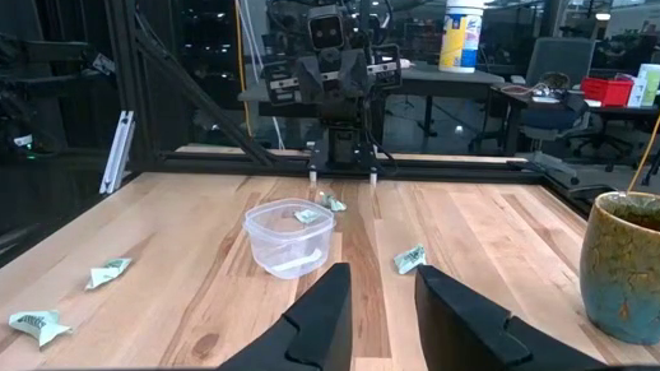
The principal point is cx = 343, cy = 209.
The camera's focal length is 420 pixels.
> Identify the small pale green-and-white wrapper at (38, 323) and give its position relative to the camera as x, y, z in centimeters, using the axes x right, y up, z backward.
(-26.0, -9.5, -34.2)
